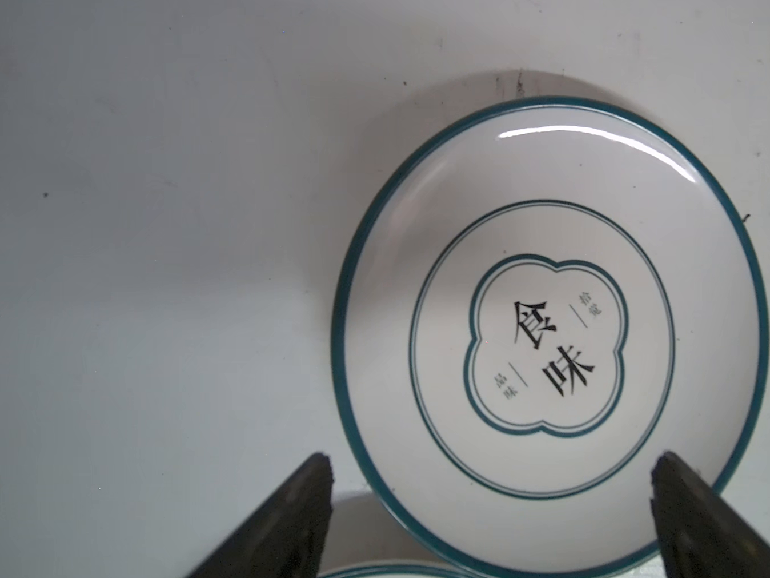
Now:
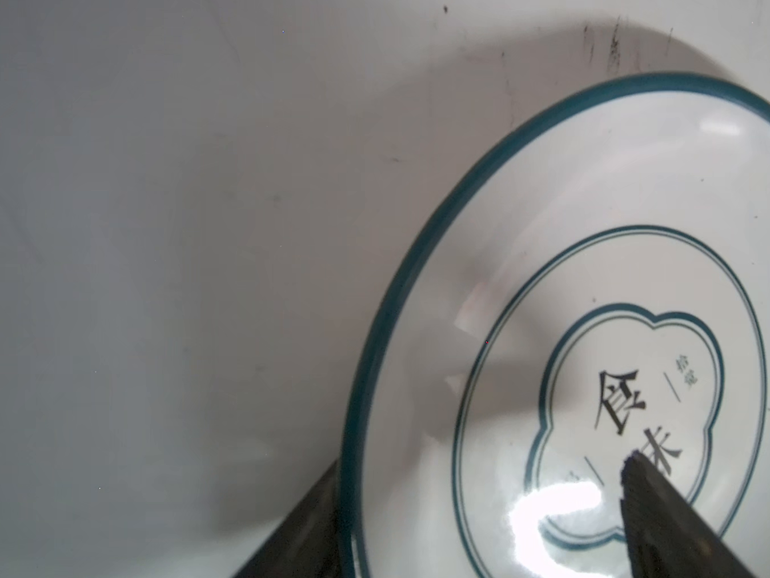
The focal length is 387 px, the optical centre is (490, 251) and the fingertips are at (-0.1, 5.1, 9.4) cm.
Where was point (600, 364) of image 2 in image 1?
[514, 296]
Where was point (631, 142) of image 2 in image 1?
[526, 144]
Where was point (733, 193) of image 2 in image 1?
[613, 174]
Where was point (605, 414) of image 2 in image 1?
[522, 333]
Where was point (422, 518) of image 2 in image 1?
[388, 387]
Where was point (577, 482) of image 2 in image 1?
[504, 381]
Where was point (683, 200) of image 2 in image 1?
[571, 180]
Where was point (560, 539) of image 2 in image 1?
[494, 423]
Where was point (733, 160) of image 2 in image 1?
[613, 150]
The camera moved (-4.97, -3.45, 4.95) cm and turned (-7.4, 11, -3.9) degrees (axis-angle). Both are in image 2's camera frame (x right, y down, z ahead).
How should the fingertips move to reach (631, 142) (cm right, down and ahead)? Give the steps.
Match in image 1: (526, 144)
Lens distortion: small
Corrected for the turn = (526, 144) rotated by (7.4, -11, 3.9) degrees = (461, 88)
Parallax in x = 461 - 631 = -170 px
Pixels from centre = 461 - 490 = -29 px
Depth = (focal length · move right - pixels from centre · move ahead) / parallax = (387 · (-4.97) - (-29) · 4.95) / (-170) = (-1923.39 - (-143.55)) / (-170) = -1779.84 / (-170) = 10.5 cm
Right of the camera ≈ 3.8 cm
Down from the camera ≈ -2.8 cm
From the fingertips = (right, down, depth) - fingertips = (3.8, -2.8, 10.5) - (-0.1, 5.1, 9.4) = (3.9, -7.9, 1.1) cm
Between the fingers? no
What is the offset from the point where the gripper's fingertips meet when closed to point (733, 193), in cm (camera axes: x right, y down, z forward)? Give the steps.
Match in image 1: (613, 174)
Lens distortion: small
Corrected for the turn = (613, 174) rotated by (7.4, -11, 3.9) degrees = (544, 131)
Parallax in x = 544 - 733 = -189 px
Pixels from centre = 544 - 490 = 54 px
Depth = (focal length · move right - pixels from centre · move ahead) / parallax = (387 · (-4.97) - 54 · 4.95) / (-189) = (-1923.39 - 267.3) / (-189) = -2190.69 / (-189) = 11.6 cm
Right of the camera = (x - centre x) · depth / focal length = (733 - 490) · 11.6 / 387 = 7.3 cm
Down from the camera = (y - centre y) · depth / focal length = (193 - 251) · 11.6 / 387 = -1.7 cm
From the fingertips = (right, down, depth) - fingertips = (7.3, -1.7, 11.6) - (-0.1, 5.1, 9.4) = (7.4, -6.8, 2.2) cm
Between the fingers? no
